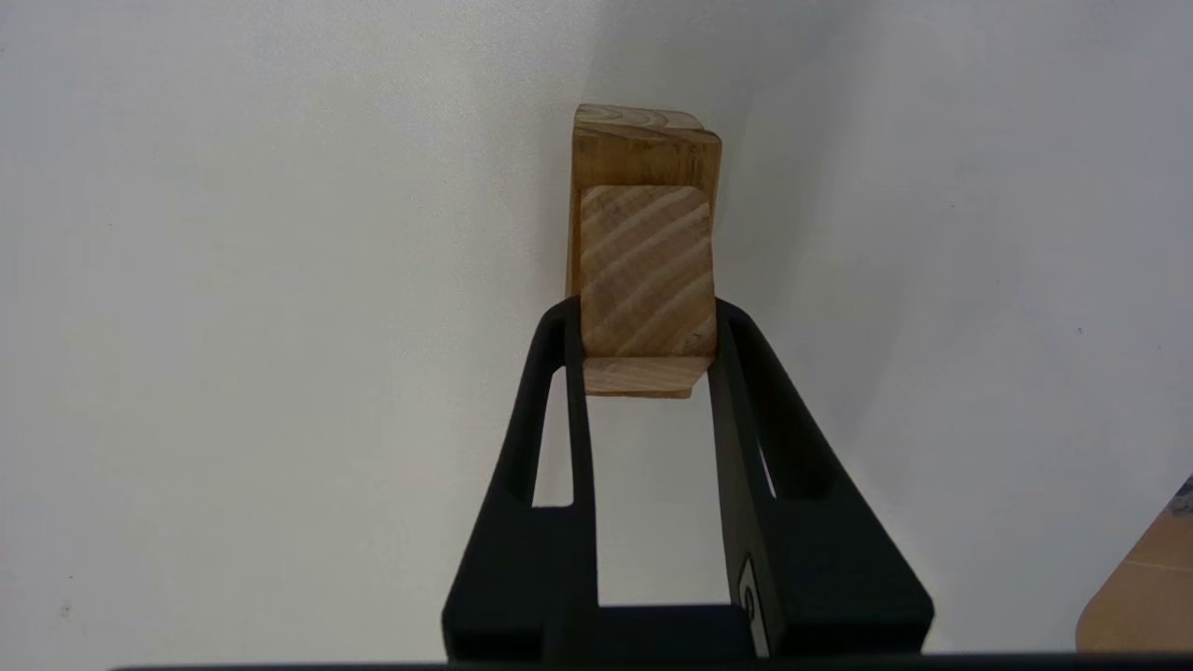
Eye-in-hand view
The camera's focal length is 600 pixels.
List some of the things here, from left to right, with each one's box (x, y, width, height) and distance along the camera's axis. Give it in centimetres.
1. brown cardboard object: [567, 104, 153, 294]; 11.6 cm
2. brown cardboard object: [1076, 510, 117, 142]; 23.3 cm

